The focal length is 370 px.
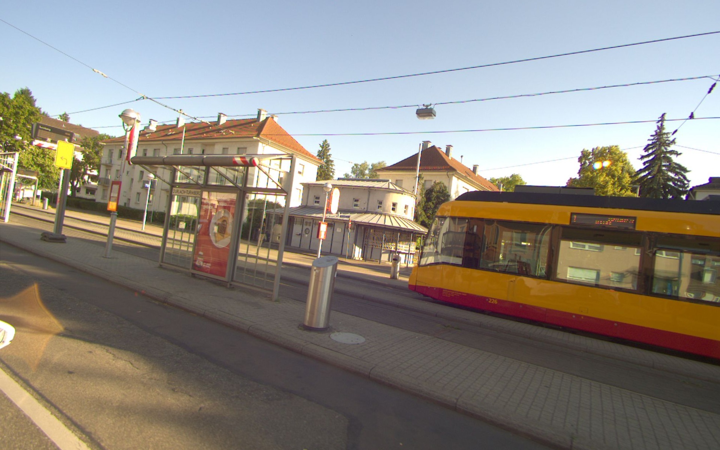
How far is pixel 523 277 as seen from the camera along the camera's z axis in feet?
29.6

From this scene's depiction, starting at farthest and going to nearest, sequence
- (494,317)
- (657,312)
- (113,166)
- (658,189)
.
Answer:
(113,166) → (658,189) → (494,317) → (657,312)

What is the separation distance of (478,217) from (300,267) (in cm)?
856

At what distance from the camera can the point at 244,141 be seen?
39.7m

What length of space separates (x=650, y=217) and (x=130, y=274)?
1112 centimetres

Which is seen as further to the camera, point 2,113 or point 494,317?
point 2,113

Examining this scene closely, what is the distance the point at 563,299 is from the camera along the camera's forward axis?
8570 mm

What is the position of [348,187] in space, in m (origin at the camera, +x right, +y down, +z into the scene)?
(-1.07, -3.66, 29.68)

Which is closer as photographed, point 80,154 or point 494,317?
point 494,317

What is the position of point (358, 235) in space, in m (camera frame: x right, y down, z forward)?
(-0.22, 0.01, 27.03)

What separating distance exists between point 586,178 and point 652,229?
33.8 meters

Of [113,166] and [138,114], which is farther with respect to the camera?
[113,166]

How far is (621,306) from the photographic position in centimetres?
800

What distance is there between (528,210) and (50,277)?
10347 mm

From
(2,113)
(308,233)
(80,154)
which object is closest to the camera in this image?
(308,233)

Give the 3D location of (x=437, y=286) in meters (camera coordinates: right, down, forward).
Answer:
(2.13, 1.39, 10.30)

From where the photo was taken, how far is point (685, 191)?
1458 inches

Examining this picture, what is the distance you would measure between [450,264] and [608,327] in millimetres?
3785

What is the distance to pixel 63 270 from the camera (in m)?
7.91

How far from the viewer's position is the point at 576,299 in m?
8.45

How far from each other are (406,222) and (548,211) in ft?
61.1

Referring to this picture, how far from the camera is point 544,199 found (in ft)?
29.8

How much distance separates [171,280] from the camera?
7784mm
